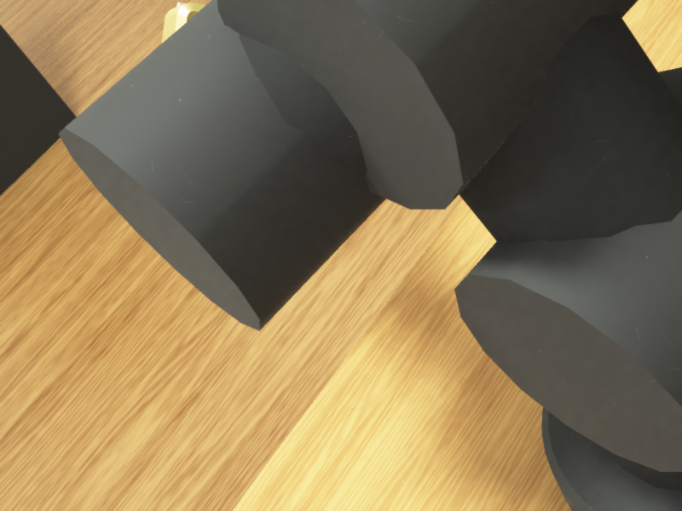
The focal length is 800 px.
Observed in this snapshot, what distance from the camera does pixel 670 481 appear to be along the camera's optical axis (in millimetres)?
343

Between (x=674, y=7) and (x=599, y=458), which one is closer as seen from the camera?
(x=599, y=458)

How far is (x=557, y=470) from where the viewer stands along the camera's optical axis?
37.6cm

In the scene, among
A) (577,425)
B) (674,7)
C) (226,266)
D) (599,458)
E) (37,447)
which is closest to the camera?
(226,266)

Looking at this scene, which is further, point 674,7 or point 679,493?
point 674,7

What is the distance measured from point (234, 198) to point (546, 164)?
9.5cm

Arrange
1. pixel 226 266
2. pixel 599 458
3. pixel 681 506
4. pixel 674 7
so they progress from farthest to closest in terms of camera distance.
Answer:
pixel 674 7 > pixel 599 458 > pixel 681 506 > pixel 226 266

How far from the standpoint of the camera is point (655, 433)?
0.860 feet

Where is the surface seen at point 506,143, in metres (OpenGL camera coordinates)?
(0.050, 0.034, -0.241)

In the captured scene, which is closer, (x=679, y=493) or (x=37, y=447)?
(x=679, y=493)

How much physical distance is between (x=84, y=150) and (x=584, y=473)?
261mm

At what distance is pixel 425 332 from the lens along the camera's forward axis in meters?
0.502

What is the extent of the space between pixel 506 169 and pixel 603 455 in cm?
18.7

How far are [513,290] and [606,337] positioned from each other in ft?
0.113

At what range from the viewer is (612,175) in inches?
9.52

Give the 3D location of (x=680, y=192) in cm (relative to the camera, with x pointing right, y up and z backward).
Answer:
(10.6, 2.0, -24.8)

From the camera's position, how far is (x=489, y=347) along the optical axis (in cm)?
31.5

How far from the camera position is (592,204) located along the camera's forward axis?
0.803ft

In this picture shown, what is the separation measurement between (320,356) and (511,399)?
3.333ft

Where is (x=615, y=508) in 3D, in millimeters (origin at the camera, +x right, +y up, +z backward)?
(122, -112, -353)

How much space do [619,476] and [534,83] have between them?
212mm

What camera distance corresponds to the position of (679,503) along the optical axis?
34.4 centimetres

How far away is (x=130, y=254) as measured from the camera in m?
1.884
